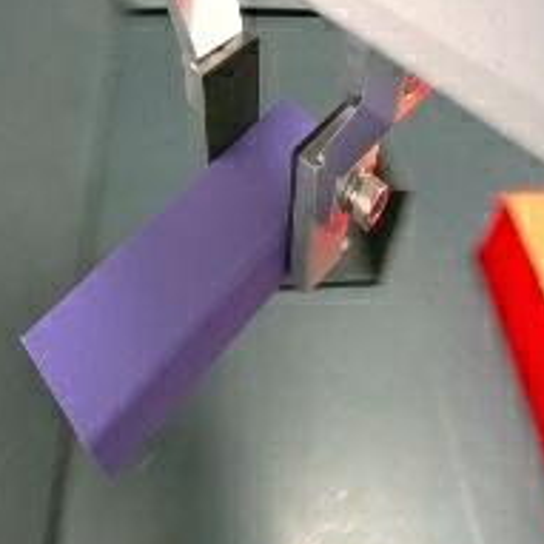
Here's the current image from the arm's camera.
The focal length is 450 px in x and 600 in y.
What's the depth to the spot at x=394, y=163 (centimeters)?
41.6 centimeters
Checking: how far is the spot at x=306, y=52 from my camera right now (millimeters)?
487 millimeters
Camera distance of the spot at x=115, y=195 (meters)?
0.372 meters
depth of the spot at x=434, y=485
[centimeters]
27.6 centimeters
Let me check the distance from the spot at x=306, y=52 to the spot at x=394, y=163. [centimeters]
14.5 centimeters
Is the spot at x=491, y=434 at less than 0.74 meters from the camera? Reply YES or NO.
YES
